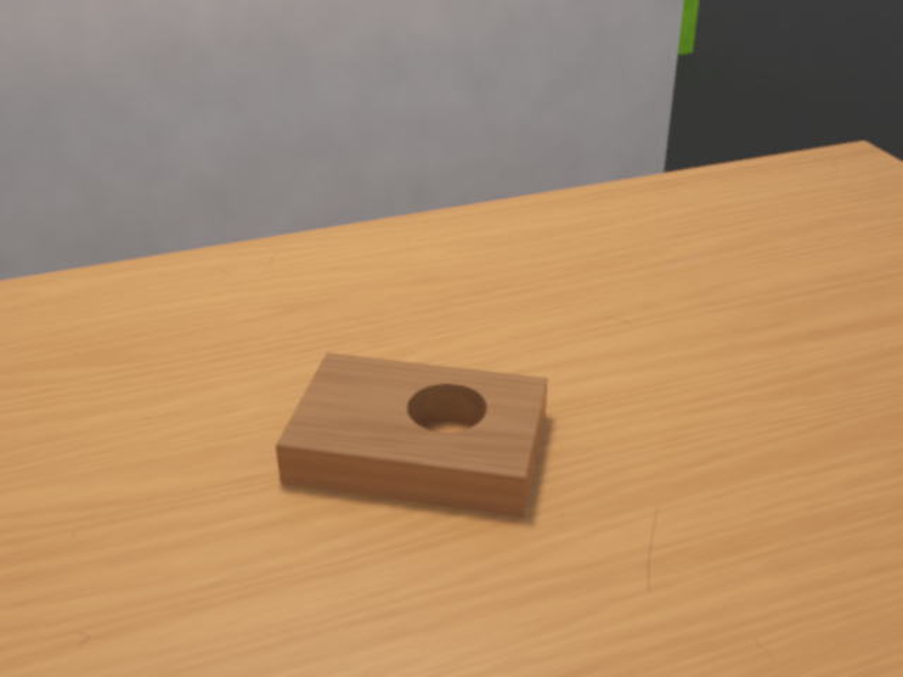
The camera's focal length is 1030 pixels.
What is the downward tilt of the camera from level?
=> ~33°
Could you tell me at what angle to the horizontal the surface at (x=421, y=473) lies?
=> ~90°
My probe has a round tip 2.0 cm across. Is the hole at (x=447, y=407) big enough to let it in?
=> Yes
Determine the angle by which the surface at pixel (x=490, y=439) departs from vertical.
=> ~90°
